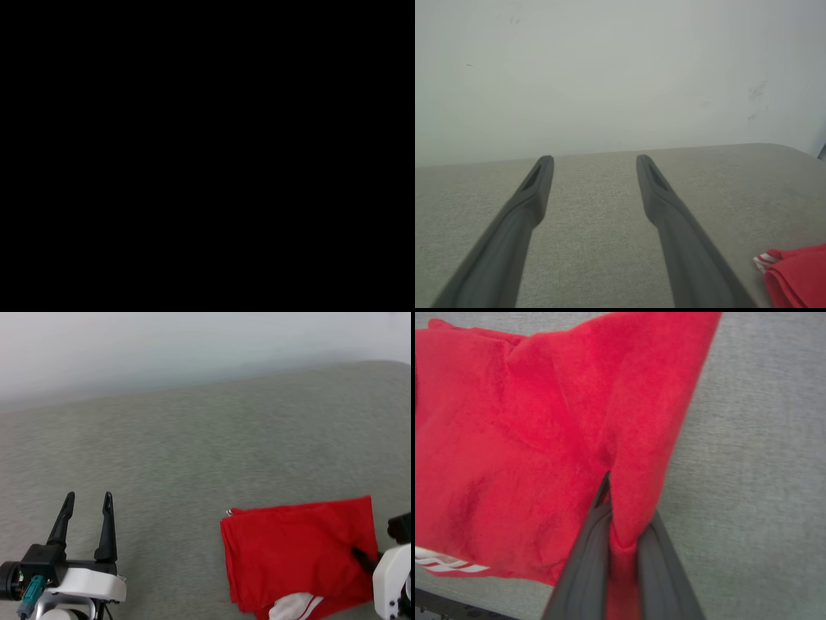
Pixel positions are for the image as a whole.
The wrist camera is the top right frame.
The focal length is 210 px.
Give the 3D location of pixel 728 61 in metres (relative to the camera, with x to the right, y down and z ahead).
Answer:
(0.314, -0.271, 0.624)

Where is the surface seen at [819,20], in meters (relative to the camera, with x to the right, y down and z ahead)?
(0.630, -0.420, 0.655)

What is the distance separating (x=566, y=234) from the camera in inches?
9.73

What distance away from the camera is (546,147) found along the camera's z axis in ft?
1.874

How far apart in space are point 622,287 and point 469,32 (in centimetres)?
53.6

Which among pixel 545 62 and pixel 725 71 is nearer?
pixel 545 62

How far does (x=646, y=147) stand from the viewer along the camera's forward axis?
67.7 centimetres

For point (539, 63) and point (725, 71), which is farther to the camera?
point (725, 71)

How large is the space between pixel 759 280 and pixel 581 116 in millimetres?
479

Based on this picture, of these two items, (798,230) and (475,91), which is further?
(475,91)

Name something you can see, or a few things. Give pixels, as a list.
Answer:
- garment [822, 270]

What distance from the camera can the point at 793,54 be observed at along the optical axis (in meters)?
0.685

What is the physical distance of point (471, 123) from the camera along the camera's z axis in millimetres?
482

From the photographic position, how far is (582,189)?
324 millimetres

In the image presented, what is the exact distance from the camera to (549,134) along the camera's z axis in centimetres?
55.6

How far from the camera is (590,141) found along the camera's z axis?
1.986 feet

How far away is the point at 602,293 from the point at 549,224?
0.102 m

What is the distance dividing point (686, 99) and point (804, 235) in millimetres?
445
